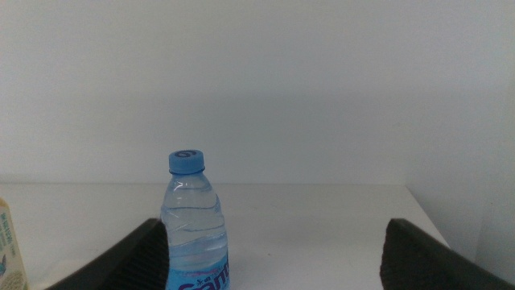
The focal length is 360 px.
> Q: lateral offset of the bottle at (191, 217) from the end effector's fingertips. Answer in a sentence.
Laterally, the bottle at (191, 217) lies away from the gripper tips by 7 centimeters to the left.
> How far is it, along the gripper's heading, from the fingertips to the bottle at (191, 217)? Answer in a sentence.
The gripper's remaining advance to be level with the bottle at (191, 217) is 18 centimeters.
